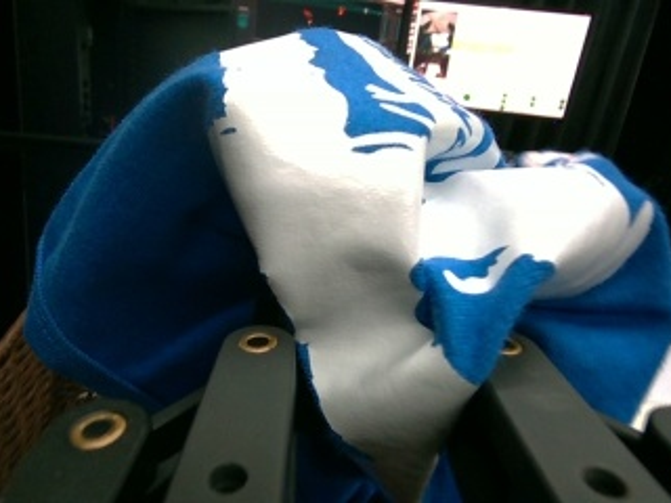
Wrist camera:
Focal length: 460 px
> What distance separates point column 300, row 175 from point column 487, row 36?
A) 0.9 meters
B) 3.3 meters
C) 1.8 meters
C) 1.8 meters
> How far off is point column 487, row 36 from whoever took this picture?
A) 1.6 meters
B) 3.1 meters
A) 1.6 meters
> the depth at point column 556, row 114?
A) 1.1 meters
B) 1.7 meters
B) 1.7 meters
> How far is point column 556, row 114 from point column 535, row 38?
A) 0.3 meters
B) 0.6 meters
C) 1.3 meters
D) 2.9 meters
A) 0.3 meters
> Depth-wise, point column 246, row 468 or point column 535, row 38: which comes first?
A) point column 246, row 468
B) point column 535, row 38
A) point column 246, row 468
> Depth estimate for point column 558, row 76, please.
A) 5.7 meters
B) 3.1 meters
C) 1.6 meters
C) 1.6 meters
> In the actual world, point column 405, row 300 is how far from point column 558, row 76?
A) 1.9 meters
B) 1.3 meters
A) 1.9 meters
